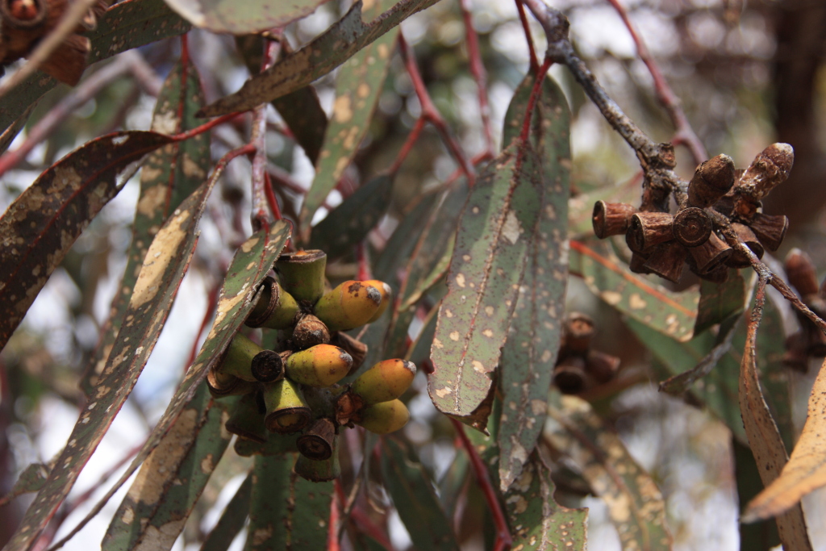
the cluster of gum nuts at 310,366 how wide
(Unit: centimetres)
5 centimetres

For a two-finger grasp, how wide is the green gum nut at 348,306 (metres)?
0.01 metres

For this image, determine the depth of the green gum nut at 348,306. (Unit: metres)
0.21 metres

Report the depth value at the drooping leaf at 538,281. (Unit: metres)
0.24 metres

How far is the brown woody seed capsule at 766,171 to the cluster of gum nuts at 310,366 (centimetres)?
10 centimetres

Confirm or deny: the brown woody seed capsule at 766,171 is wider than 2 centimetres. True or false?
false

